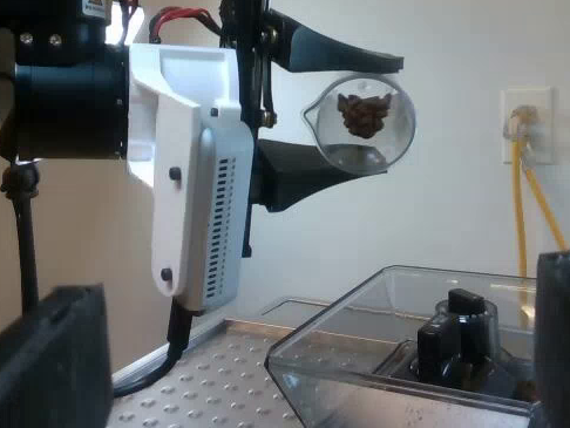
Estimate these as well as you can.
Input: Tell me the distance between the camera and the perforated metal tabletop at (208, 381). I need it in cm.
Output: Depth: 45.9 centimetres.
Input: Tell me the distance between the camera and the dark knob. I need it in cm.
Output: Depth: 37.1 centimetres.
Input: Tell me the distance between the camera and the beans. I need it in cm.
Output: Depth: 39.2 centimetres.
